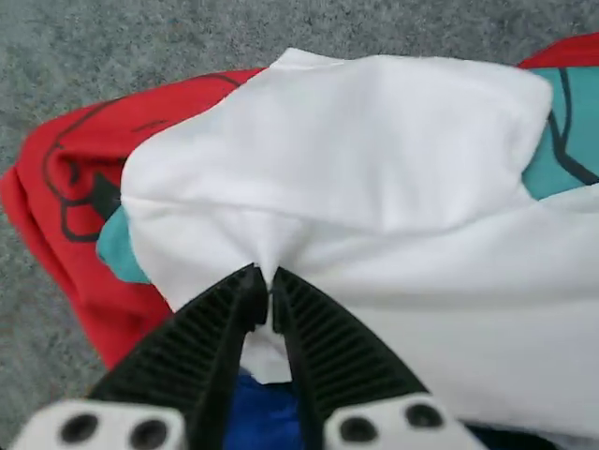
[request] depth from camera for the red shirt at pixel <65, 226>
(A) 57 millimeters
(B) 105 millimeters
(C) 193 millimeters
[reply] C
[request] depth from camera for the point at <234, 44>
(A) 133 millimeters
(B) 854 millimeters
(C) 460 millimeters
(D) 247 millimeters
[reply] D
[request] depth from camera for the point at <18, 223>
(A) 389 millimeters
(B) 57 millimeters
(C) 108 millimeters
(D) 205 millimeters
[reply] D
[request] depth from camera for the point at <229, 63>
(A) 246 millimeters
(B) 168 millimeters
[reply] A
